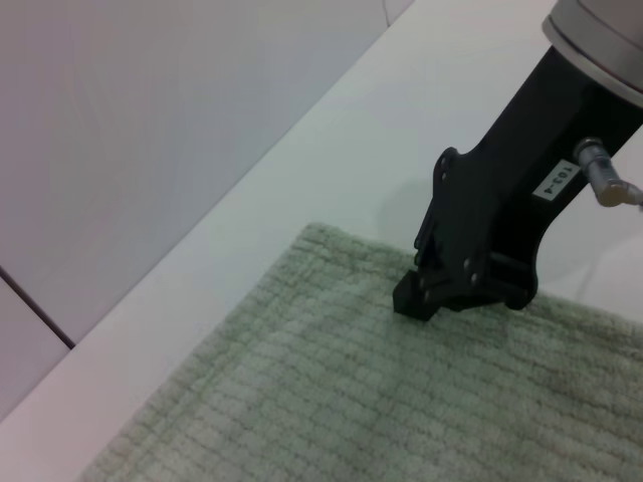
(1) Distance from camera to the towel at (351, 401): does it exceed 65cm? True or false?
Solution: False
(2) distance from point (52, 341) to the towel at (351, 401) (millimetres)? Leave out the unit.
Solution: 204
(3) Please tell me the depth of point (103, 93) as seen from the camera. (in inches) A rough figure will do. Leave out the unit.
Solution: 14
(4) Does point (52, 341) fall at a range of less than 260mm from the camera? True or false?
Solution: False
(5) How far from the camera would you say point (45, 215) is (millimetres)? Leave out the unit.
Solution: 360
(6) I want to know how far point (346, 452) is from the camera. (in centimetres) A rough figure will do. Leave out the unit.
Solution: 27
